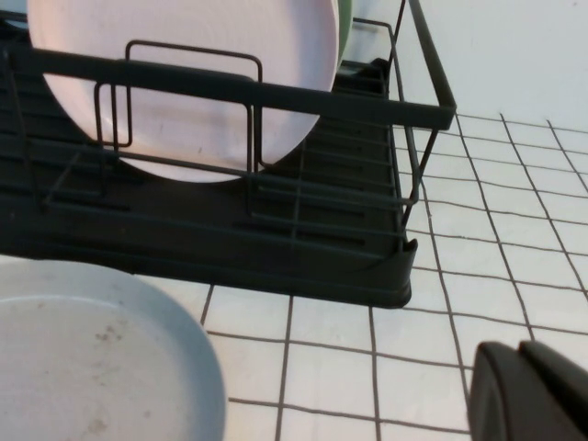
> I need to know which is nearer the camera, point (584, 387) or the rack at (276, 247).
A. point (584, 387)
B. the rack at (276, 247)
A. point (584, 387)
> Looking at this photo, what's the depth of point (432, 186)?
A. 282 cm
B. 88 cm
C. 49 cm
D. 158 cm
C. 49 cm
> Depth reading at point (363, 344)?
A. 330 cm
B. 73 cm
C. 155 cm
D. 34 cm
D. 34 cm
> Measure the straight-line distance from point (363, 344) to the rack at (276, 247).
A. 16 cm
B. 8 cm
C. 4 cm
B. 8 cm
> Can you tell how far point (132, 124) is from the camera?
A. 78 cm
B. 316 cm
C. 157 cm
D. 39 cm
D. 39 cm
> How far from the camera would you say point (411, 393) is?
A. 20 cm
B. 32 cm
B. 32 cm
